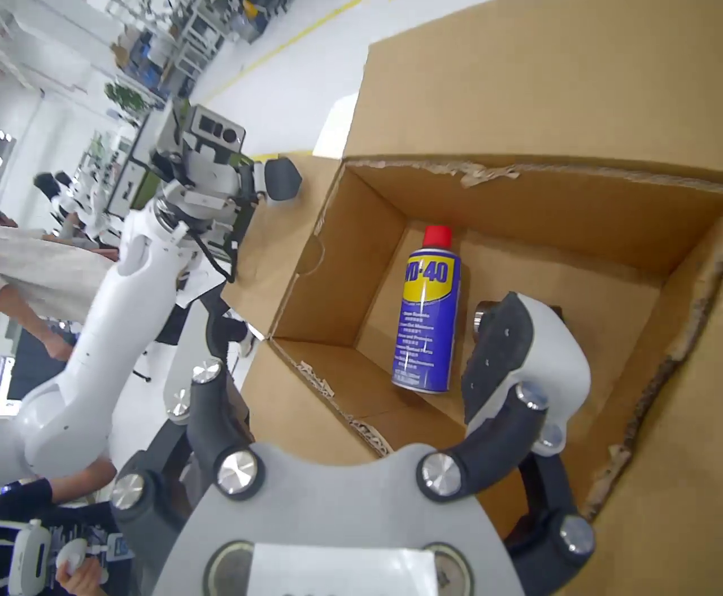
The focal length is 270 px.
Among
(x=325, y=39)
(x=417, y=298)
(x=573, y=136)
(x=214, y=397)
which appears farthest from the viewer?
(x=325, y=39)

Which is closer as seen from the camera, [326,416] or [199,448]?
[199,448]

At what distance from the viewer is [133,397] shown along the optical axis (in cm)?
278.9

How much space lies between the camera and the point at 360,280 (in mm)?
383

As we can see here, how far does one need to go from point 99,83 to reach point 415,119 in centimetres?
650.6

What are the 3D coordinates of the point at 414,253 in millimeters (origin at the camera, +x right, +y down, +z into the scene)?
(72, -41, 314)

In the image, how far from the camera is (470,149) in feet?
0.643

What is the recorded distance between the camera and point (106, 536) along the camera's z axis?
69.1 centimetres

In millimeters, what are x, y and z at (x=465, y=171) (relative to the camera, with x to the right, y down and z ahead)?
(90, -93, 209)

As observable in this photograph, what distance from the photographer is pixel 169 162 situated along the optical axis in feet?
0.814

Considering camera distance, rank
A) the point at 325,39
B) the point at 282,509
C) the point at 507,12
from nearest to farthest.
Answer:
the point at 282,509 → the point at 507,12 → the point at 325,39

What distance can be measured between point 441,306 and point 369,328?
0.499 feet

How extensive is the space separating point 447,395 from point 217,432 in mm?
311

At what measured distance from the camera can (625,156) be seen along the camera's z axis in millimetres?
133

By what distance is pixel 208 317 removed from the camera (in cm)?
10.3

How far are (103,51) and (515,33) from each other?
21.456ft

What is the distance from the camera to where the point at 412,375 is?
0.282 m

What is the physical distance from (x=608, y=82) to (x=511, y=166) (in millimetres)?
68

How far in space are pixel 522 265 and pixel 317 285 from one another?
0.790 ft

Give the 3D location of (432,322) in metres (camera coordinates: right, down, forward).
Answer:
(0.085, 0.035, 0.284)

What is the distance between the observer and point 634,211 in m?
0.161

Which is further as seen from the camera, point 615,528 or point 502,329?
point 615,528

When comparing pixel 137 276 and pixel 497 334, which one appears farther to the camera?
pixel 137 276
